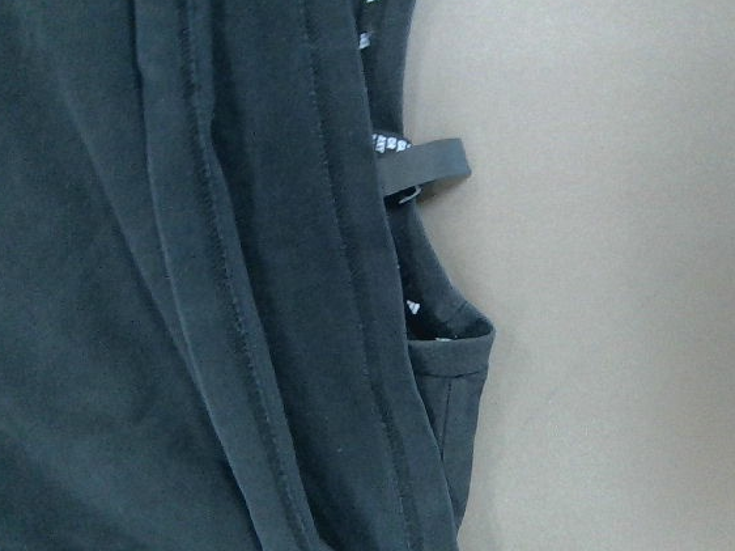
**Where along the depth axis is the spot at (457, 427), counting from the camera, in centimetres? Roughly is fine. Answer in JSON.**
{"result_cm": 25}

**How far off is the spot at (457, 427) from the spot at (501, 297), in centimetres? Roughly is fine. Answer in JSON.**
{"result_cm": 6}

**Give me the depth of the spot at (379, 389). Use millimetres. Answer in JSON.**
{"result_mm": 245}

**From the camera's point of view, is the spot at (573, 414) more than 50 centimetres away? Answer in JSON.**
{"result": false}

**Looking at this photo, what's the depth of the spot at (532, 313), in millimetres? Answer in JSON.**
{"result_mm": 258}

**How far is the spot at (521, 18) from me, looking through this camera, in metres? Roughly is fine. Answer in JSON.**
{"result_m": 0.26}

